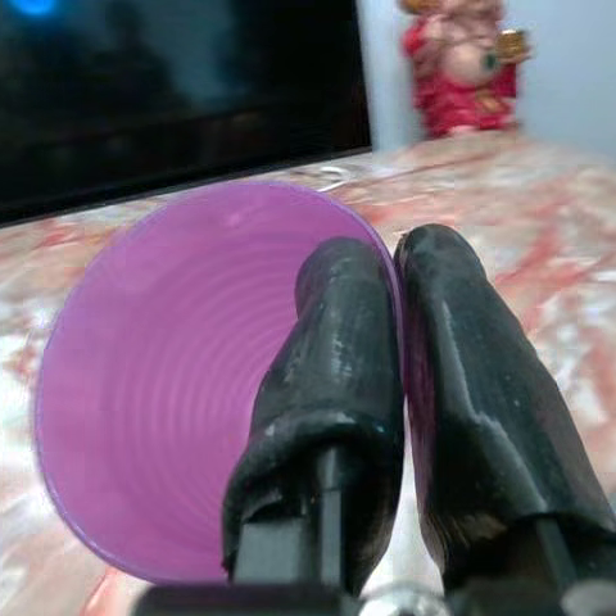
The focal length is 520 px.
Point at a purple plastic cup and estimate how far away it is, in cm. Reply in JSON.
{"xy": [171, 330], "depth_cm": 12.2}
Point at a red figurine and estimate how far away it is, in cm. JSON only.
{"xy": [465, 60], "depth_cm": 107.9}
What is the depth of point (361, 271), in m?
0.078
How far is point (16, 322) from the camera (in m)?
0.453
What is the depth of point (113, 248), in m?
0.105
